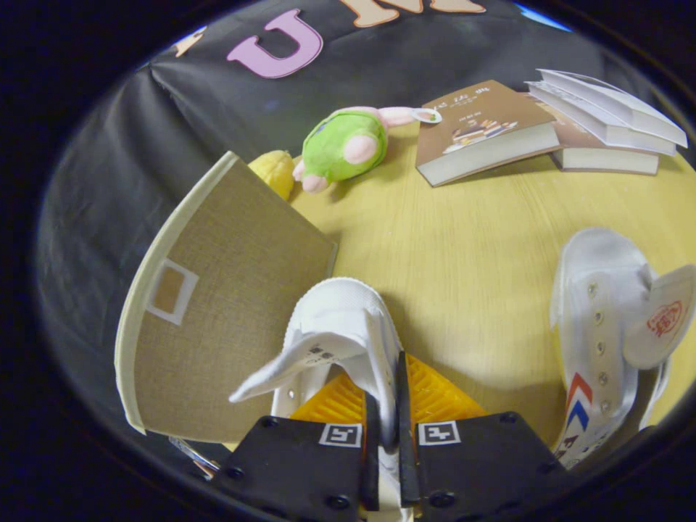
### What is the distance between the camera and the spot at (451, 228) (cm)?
21.3 centimeters or so.

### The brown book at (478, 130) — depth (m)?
Roughly 0.190 meters from the viewpoint.

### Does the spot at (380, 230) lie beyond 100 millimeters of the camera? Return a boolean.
True

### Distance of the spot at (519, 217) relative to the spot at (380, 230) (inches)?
I get 5.9 inches.

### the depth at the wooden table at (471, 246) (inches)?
The depth is 7.5 inches.

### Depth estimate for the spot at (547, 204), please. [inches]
Somewhere near 6.3 inches.

